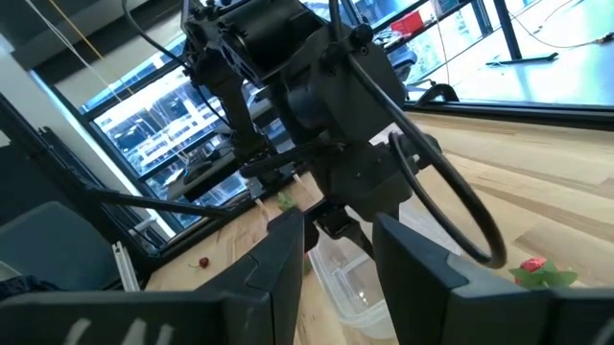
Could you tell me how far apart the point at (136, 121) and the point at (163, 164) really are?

0.5 m.

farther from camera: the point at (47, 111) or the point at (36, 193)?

The point at (47, 111).

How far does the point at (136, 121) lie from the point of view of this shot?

3.3 m.

